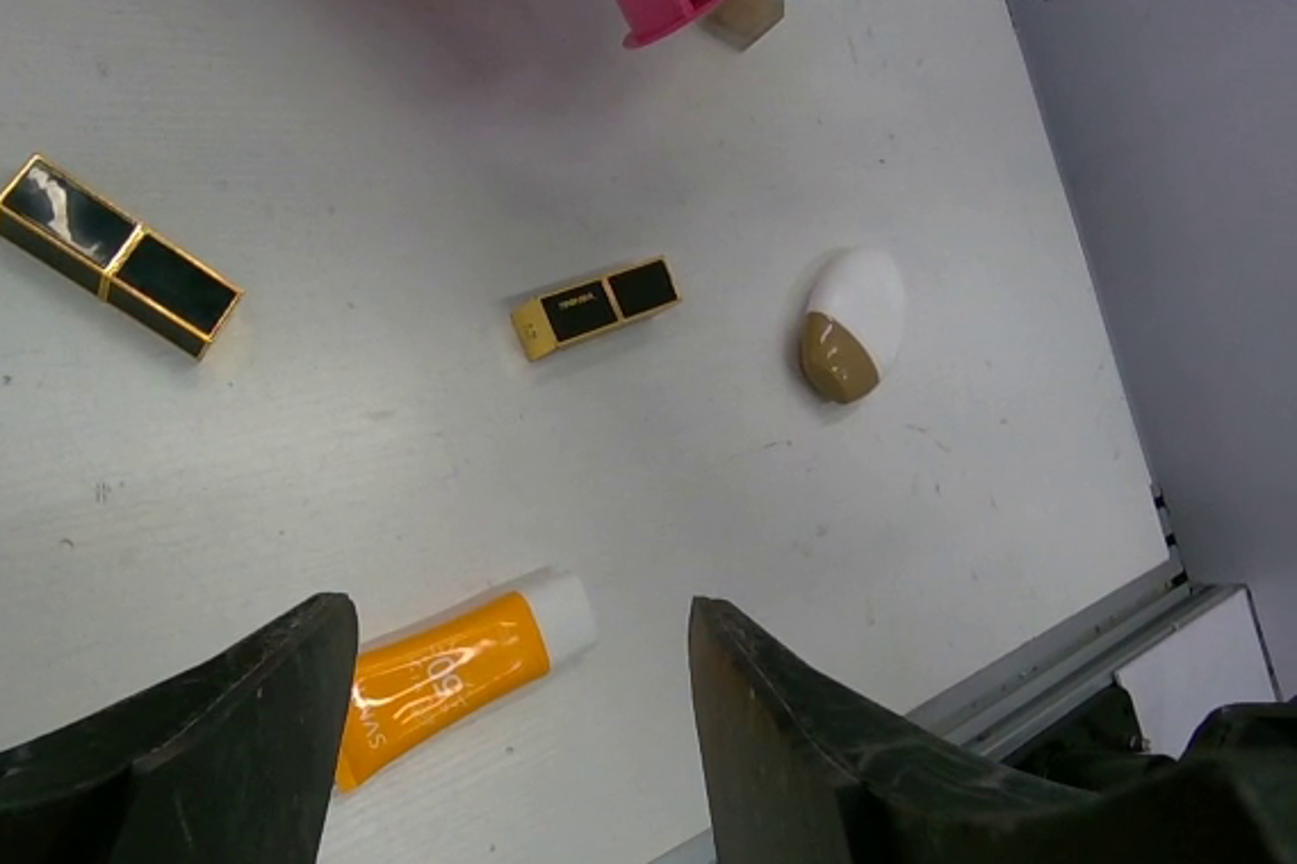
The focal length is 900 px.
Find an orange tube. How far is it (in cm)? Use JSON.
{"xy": [418, 682], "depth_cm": 32.1}
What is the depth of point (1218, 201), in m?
0.606
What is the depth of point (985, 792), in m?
0.068
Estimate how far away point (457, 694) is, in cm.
32.8
